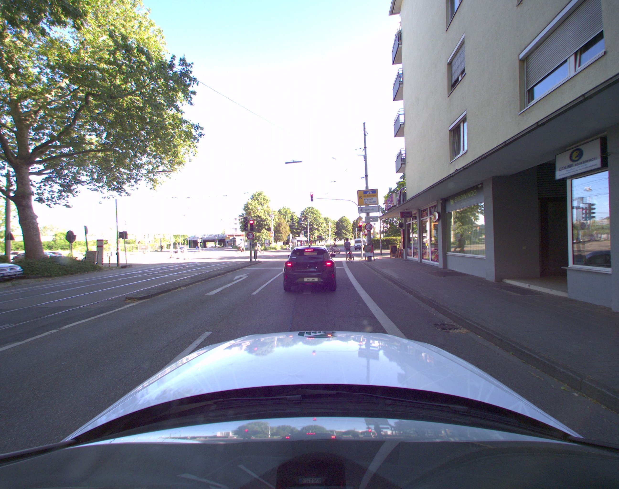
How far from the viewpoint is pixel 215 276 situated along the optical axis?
10.7m

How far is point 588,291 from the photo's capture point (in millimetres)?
4534

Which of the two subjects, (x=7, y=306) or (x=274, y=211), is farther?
(x=274, y=211)

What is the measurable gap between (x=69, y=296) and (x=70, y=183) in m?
15.4

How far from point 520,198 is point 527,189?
332 millimetres

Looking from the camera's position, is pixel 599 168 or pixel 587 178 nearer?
pixel 599 168

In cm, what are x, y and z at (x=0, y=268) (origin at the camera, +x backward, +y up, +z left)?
(-1137, -123, 1538)

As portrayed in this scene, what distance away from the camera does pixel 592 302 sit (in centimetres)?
447

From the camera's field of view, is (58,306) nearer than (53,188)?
Yes

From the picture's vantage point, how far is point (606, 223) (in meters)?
4.08

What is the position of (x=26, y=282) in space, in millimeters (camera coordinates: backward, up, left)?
(-11992, -2004, 14867)

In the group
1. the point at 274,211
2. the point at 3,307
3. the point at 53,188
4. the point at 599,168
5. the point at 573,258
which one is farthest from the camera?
the point at 274,211

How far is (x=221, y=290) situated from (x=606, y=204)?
919 cm

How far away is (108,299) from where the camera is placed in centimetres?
659

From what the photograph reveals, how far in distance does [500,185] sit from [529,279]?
9.32 feet

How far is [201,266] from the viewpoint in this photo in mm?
16827

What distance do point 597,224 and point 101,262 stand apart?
2687cm

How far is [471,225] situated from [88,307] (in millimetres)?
12792

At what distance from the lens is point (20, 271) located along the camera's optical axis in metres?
11.9

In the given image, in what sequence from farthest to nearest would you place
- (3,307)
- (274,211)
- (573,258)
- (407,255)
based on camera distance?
1. (274,211)
2. (407,255)
3. (3,307)
4. (573,258)

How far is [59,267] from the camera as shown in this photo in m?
13.9

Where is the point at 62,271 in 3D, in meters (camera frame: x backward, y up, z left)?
(-13.84, -1.66, 15.02)

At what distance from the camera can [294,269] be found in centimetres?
706
